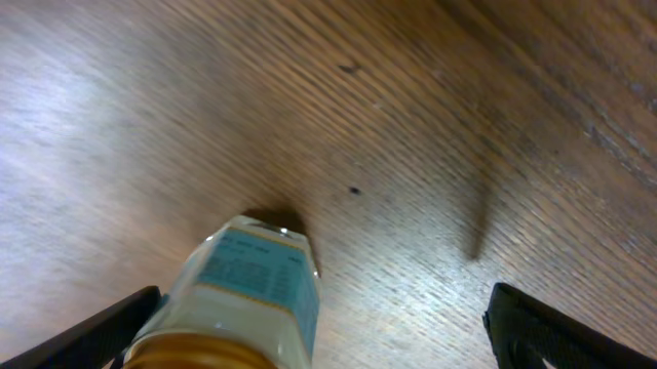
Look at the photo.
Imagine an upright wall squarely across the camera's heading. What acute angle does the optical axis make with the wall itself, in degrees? 29
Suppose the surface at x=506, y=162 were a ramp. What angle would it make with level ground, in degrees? 0
